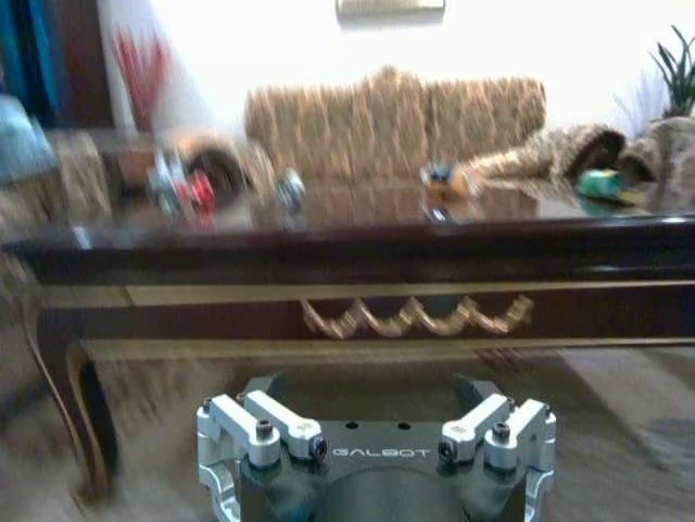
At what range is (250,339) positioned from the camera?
723 millimetres

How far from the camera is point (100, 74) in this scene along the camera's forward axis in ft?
8.428

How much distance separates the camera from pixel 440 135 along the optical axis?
89.71 inches

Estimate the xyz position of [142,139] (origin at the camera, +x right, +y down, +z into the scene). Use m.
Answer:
(-1.270, -0.563, 2.122)

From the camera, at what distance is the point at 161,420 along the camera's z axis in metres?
1.088

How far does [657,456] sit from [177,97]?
3.030 m

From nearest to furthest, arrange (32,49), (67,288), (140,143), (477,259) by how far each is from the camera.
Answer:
1. (477,259)
2. (67,288)
3. (140,143)
4. (32,49)

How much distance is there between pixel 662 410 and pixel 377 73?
7.102 feet

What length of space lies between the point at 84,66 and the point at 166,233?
8.301 ft

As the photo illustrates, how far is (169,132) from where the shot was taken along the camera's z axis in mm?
2683

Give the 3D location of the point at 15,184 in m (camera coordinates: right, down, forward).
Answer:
(-1.193, -0.211, 1.242)

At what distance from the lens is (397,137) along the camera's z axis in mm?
2307

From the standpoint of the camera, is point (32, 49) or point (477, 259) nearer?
point (477, 259)

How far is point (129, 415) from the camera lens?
1115 mm

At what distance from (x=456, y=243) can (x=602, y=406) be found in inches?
31.06

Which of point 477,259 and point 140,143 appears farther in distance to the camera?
point 140,143

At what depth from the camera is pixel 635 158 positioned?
1526mm

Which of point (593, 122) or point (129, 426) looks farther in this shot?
point (593, 122)

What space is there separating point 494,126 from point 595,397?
1.505 meters

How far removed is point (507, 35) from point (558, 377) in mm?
1994

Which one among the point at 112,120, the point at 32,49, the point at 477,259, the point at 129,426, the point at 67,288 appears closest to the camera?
the point at 477,259

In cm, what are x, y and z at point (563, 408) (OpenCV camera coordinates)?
(63.1, 32.4, 104.7)

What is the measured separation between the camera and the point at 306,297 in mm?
698
